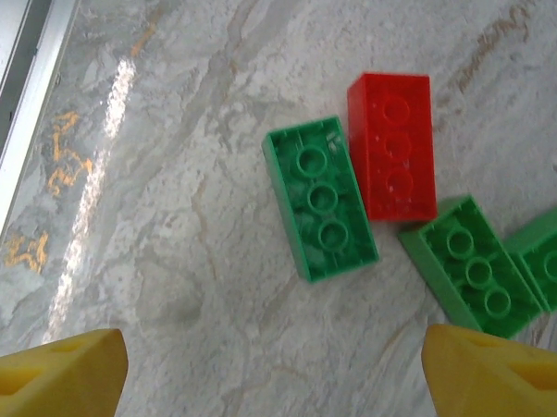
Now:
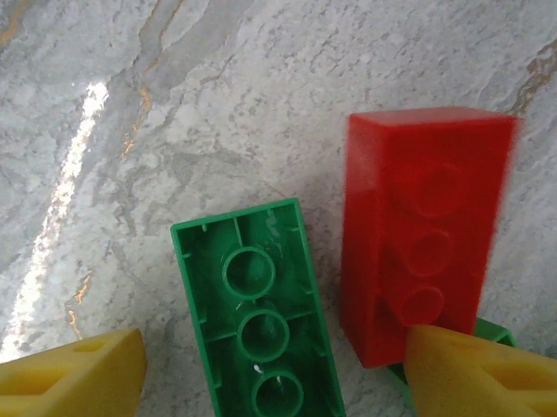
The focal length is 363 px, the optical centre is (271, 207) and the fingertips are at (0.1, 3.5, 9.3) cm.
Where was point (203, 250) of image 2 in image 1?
[280, 153]
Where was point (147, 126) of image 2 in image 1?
[235, 85]
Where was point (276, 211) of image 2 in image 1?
[325, 124]
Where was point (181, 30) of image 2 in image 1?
[253, 25]
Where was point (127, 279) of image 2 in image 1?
[228, 181]
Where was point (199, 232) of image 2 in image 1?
[280, 140]
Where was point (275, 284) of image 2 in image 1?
[327, 167]
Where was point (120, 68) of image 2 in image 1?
[217, 50]
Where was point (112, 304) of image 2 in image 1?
[219, 197]
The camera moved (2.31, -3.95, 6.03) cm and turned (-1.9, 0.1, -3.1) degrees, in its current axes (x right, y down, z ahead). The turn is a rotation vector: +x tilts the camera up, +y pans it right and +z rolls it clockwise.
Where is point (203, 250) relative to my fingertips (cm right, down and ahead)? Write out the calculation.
In image 1: (280, 153)
Lens distortion: small
Without the rotation = (280, 153) rotated by (1.9, -0.1, 3.1) degrees = (283, 141)
Parallax in y = 141 - 250 = -109 px
Pixels from centre = 141 - 207 = -66 px
Depth = (focal length · move down - pixels from centre · move ahead) / parallax = (363 · (-3.95) - (-66) · 6.03) / (-109) = (-1433.85 - (-397.98)) / (-109) = -1035.87 / (-109) = 9.5 cm
Right of the camera = (x - centre x) · depth / focal length = (203 - 271) · 9.5 / 363 = -1.8 cm
Down from the camera = (y - centre y) · depth / focal length = (250 - 207) · 9.5 / 363 = 1.1 cm
Offset = (right, down, depth) - fingertips = (-1.8, 1.1, 9.5) - (0.1, 3.5, 9.3) = (-1.9, -2.4, 0.2) cm
Between the fingers? no
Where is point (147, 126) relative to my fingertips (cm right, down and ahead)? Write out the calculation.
In image 1: (235, 85)
Lens distortion: small
Without the rotation = (235, 85) rotated by (1.9, -0.1, 3.1) degrees = (241, 70)
Parallax in x = 241 - 147 = 94 px
Pixels from centre = 241 - 271 = -30 px
Depth = (focal length · move right - pixels from centre · move ahead) / parallax = (363 · 2.31 - (-30) · 6.03) / 94 = (838.53 - (-180.9)) / 94 = 1019.43 / 94 = 10.8 cm
Right of the camera = (x - centre x) · depth / focal length = (147 - 271) · 10.8 / 363 = -3.7 cm
Down from the camera = (y - centre y) · depth / focal length = (126 - 207) · 10.8 / 363 = -2.4 cm
Offset = (right, down, depth) - fingertips = (-3.7, -2.4, 10.8) - (0.1, 3.5, 9.3) = (-3.8, -5.9, 1.5) cm
Between the fingers? no
